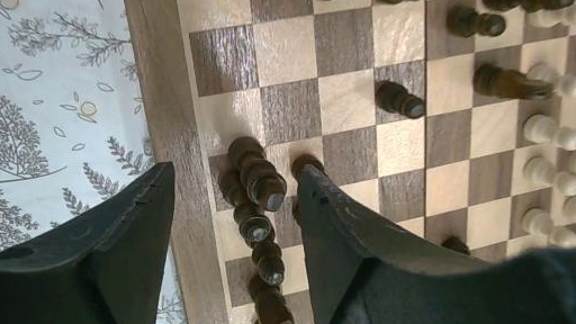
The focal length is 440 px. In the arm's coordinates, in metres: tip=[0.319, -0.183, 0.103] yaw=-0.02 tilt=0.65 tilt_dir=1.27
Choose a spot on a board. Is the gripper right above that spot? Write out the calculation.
Board: pixel (242, 55)
Going straight down, the gripper lands at: (207, 122)
Offset right in the picture ≈ 0.016 m
Offset up in the picture ≈ 0.032 m
Picture right, in the arm's axes = (cos(yaw), sin(yaw)) = (cos(-0.02), sin(-0.02)) = (1.000, -0.020)
Picture up, in the arm's axes = (-sin(yaw), cos(yaw)) = (0.020, 1.000)
Move = offset right * picture right + offset up * picture up = 0.016 * (1.000, -0.020) + 0.032 * (0.020, 1.000) = (0.017, 0.032) m
Target = tip + move = (0.319, -0.183) + (0.017, 0.032) = (0.336, -0.151) m
Length of the move = sqrt(0.017^2 + 0.032^2) = 0.036 m
Lined up (within 0.02 m)? 0.036 >= 0.02, so no
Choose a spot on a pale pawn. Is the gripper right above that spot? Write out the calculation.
Pale pawn: pixel (539, 171)
Going straight down, the gripper lands at: (207, 122)
Offset right in the picture ≈ 0.193 m
Offset up in the picture ≈ -0.034 m
Picture right, in the arm's axes = (cos(yaw), sin(yaw)) = (cos(-0.02), sin(-0.02)) = (1.000, -0.020)
Picture up, in the arm's axes = (-sin(yaw), cos(yaw)) = (0.020, 1.000)
Move = offset right * picture right + offset up * picture up = 0.193 * (1.000, -0.020) + (-0.034) * (0.020, 1.000) = (0.192, -0.038) m
Target = tip + move = (0.319, -0.183) + (0.192, -0.038) = (0.511, -0.221) m
Length of the move = sqrt(0.192^2 + (-0.038)^2) = 0.196 m
Lined up (within 0.02 m)? 0.196 >= 0.02, so no
